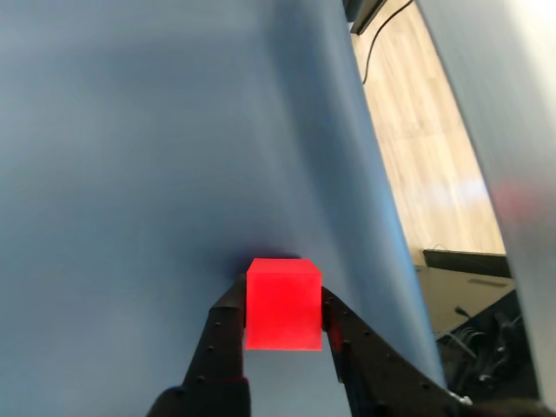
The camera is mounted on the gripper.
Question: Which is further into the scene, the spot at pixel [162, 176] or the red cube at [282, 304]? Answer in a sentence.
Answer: Of the spot at pixel [162, 176] and the red cube at [282, 304], the more distant from the viewpoint is the spot at pixel [162, 176].

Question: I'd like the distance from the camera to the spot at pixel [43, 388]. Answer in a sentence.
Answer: The spot at pixel [43, 388] has a depth from the camera of 11 centimetres.

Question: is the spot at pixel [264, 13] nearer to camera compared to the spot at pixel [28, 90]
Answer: no

